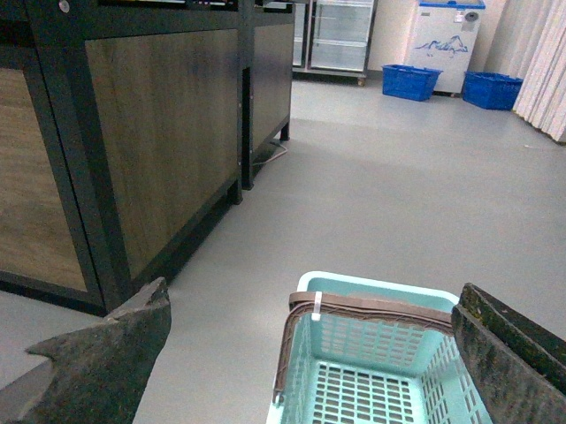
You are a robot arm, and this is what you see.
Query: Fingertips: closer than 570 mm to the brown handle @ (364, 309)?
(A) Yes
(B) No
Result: A
